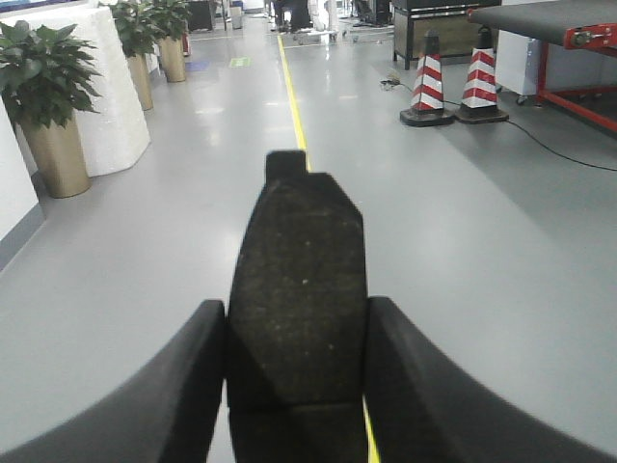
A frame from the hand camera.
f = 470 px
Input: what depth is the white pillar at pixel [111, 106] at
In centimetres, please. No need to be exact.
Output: 299 centimetres
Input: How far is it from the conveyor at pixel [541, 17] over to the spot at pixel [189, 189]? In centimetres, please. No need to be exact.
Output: 218 centimetres
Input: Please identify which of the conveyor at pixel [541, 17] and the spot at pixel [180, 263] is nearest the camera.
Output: the spot at pixel [180, 263]
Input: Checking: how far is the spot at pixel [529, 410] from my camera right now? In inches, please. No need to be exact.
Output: 51 inches
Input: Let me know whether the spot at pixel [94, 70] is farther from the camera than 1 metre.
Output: yep
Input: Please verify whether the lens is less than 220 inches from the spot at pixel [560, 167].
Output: yep
